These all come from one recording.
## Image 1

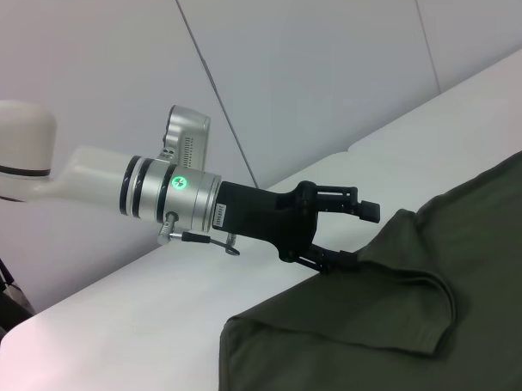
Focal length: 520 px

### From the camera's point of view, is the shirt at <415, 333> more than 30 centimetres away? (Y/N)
Y

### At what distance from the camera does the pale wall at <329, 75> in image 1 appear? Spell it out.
Eighty-nine centimetres

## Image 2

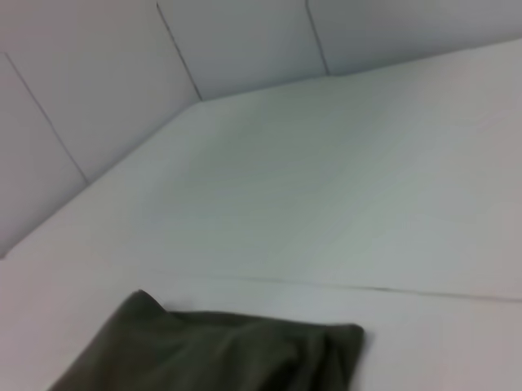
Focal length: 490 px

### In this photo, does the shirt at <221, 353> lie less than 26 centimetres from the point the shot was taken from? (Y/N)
N

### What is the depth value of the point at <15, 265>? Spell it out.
Eighty-one centimetres

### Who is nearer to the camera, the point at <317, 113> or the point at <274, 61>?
The point at <317, 113>

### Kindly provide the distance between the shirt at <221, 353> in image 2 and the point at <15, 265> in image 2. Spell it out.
Fifty-three centimetres

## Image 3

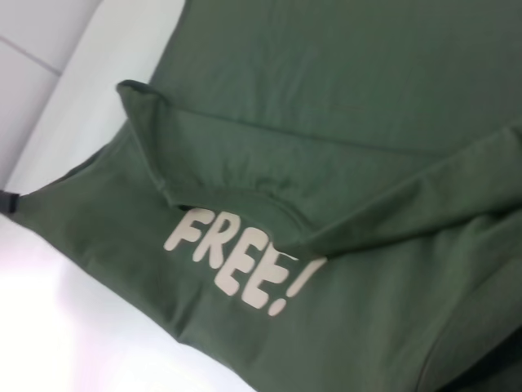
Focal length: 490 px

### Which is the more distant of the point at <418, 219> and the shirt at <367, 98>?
The shirt at <367, 98>

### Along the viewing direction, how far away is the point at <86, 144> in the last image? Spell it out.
Seventy-one centimetres

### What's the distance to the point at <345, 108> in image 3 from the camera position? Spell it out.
Thirty-seven centimetres

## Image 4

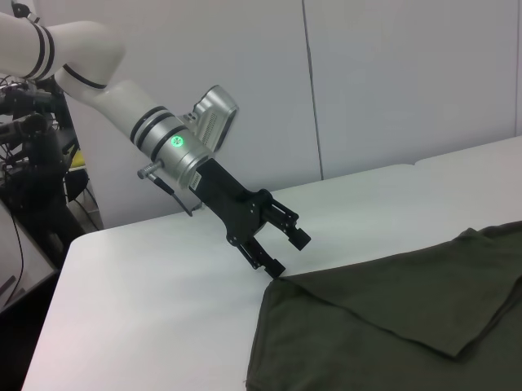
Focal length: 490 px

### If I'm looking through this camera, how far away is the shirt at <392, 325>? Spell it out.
Forty-six centimetres

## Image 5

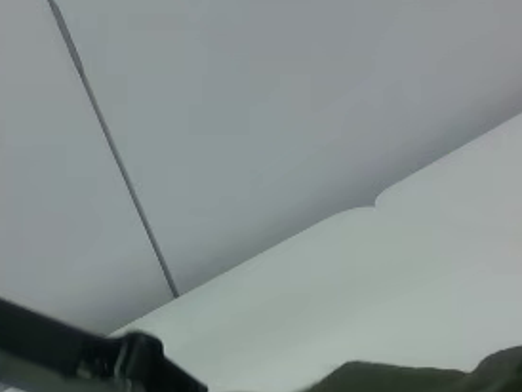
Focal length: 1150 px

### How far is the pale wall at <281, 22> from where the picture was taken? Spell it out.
Eighty-nine centimetres

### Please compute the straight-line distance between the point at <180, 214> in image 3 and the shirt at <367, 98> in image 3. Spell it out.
Twenty centimetres

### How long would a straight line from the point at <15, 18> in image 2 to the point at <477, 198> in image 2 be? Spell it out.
Eighty-four centimetres

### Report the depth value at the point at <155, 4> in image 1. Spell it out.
Seventy-six centimetres

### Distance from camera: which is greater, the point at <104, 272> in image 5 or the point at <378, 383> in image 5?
The point at <104, 272> in image 5

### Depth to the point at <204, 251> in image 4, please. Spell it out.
Seventy centimetres

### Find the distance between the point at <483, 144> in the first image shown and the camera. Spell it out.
Sixty-nine centimetres

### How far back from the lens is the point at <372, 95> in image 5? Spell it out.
Ninety-four centimetres

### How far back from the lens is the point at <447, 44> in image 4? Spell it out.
Eighty-eight centimetres

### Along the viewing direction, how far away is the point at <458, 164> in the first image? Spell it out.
Sixty-six centimetres

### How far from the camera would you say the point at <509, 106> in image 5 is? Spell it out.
Ninety-nine centimetres

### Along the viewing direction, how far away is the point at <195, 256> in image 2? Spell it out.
Sixty centimetres

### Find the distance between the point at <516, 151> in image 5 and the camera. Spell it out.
Eighty-nine centimetres

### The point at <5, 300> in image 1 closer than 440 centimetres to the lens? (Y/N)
Y

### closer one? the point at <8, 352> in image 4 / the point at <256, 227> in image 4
The point at <256, 227> in image 4

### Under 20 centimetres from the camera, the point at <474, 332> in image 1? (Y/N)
N

